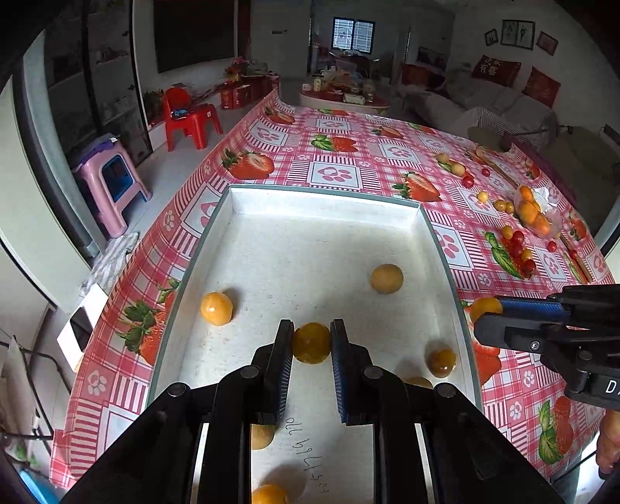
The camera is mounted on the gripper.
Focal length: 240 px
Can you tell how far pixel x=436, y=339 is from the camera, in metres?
I'd estimate 0.174m.

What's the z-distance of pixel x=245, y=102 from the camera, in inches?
It's roughly 97.8in from the lens.

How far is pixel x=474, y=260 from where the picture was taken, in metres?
Somewhere near 0.238m.

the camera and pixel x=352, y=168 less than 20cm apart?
no

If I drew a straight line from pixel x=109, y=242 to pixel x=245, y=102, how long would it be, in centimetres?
Best guess: 253.3cm.

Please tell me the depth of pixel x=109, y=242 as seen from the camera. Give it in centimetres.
Roughly 92.9cm.

